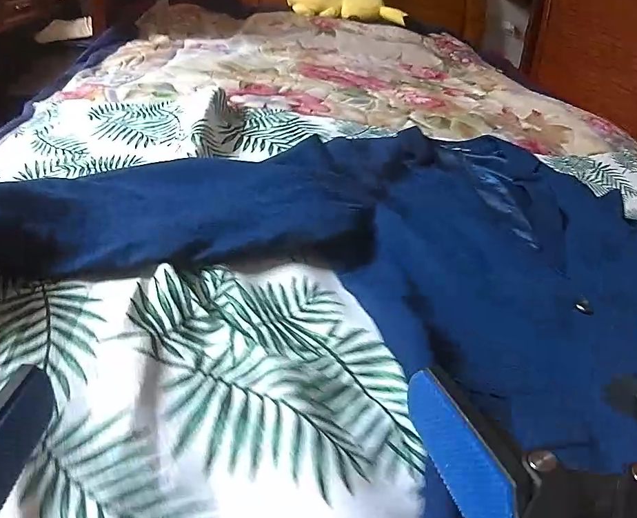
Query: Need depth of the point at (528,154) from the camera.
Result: The camera sees the point at (528,154) at a depth of 57.9 cm.
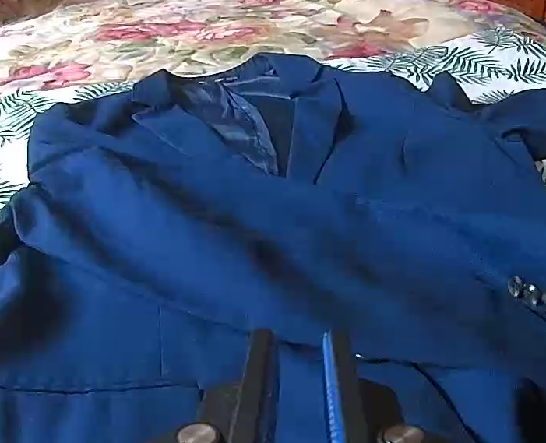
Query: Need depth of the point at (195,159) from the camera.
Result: The camera sees the point at (195,159) at a depth of 42.9 cm.
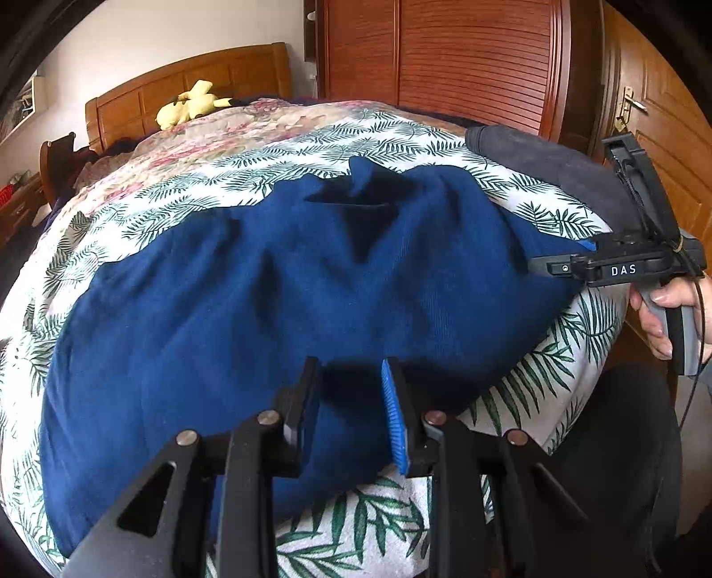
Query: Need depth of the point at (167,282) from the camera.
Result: The camera sees the point at (167,282) at a depth of 20.8 cm.
